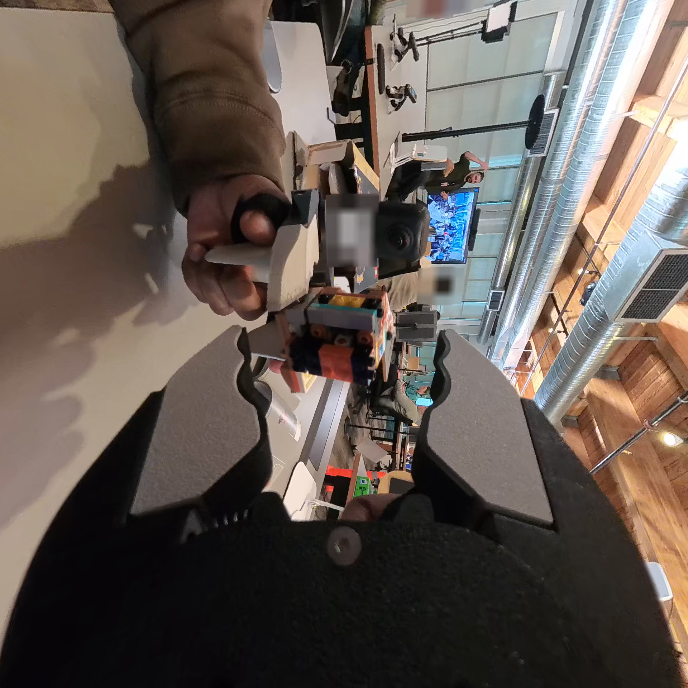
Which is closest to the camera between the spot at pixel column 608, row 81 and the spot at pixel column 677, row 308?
spot at pixel column 677, row 308

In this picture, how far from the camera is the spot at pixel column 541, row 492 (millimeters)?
63

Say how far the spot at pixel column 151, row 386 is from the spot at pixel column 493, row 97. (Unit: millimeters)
6909

